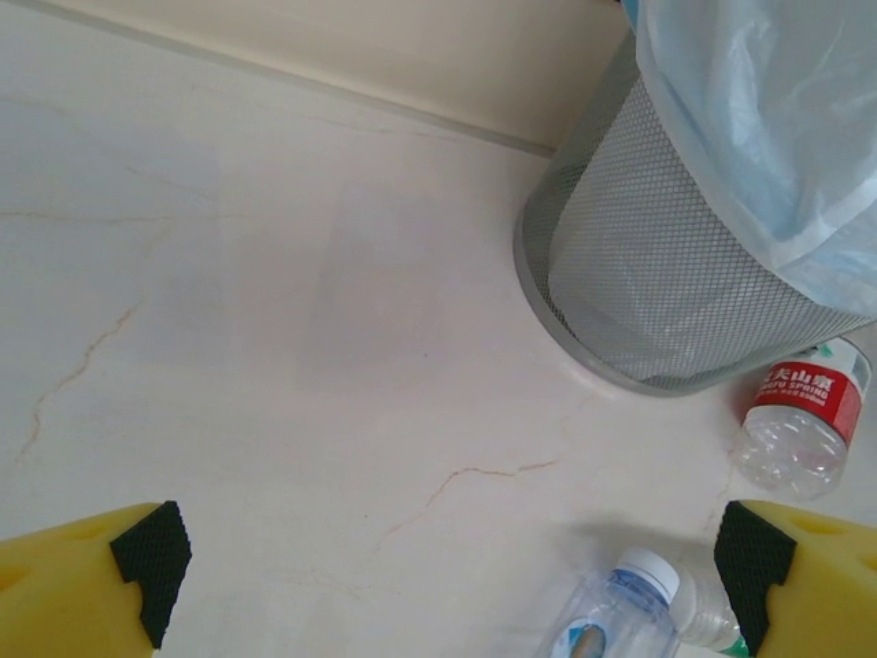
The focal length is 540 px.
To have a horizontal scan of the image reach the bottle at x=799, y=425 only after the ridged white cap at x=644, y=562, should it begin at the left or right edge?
left
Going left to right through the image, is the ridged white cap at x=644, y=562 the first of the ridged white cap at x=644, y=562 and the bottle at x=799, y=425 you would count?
yes
